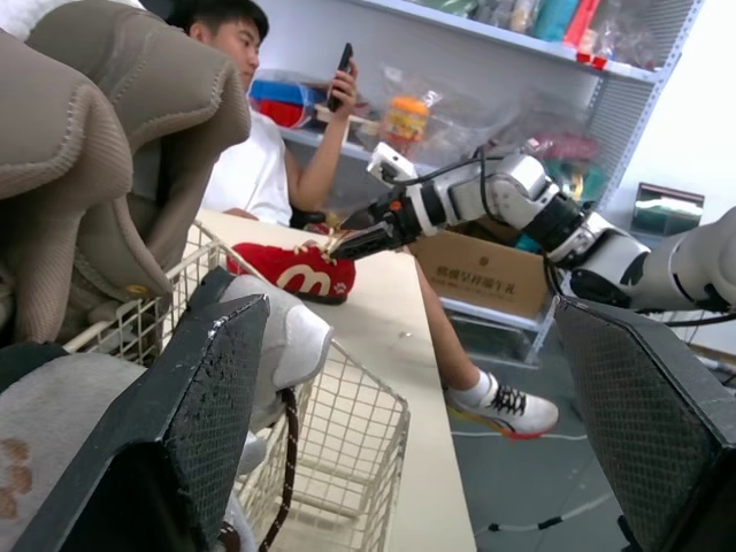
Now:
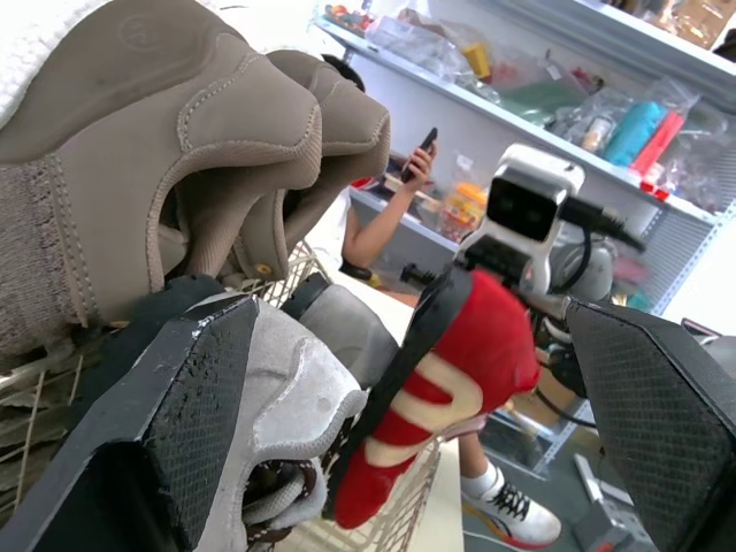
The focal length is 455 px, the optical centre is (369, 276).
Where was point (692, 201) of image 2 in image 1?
[631, 63]
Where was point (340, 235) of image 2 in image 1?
[282, 183]
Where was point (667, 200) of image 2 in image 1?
[606, 67]
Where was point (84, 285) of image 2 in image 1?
out of view
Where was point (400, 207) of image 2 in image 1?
[337, 138]
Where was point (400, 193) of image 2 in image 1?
[332, 123]
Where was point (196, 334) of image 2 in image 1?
on the gripper
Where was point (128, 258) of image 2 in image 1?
out of view
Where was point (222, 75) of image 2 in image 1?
out of view
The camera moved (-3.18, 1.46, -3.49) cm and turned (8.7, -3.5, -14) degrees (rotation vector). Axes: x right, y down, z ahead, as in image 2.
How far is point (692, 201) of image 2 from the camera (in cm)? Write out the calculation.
Match in image 1: (631, 63)
Lens distortion: small
With the camera's turn undone = (631, 63) rotated by (-8.7, 3.5, 14) degrees = (691, 206)
Disparity in y = 206 - 201 = 5 px, too small to triangulate
Depth: about 140.7 cm
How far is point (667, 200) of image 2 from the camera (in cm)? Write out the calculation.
Match in image 1: (606, 67)
Lens distortion: small
With the camera's turn undone = (606, 67) rotated by (-8.7, 3.5, 14) degrees = (666, 204)
Disparity in y = 204 - 200 = 4 px, too small to triangulate
Depth: about 140.0 cm
